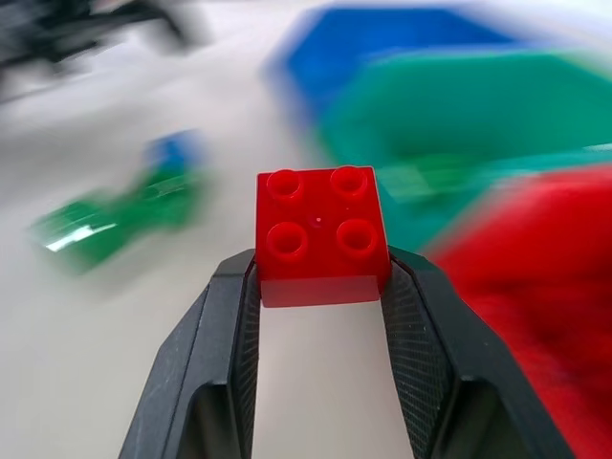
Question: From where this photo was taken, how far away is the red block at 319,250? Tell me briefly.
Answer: Somewhere near 0.089 m.

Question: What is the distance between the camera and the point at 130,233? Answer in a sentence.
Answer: Its depth is about 0.207 m.

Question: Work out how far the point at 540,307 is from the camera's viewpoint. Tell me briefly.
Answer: About 0.154 m from the camera.

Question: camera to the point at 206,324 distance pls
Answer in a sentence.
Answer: The depth is 0.066 m.

